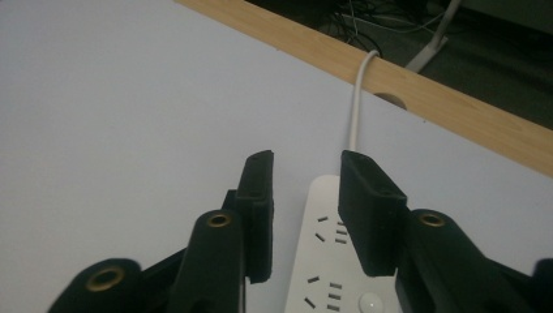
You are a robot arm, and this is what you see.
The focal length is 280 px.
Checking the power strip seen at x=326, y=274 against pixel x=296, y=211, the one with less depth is the power strip seen at x=326, y=274.
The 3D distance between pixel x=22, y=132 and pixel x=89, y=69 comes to 102 mm.
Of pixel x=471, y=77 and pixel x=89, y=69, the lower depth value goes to pixel x=89, y=69.
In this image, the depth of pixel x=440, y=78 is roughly 1336 mm.
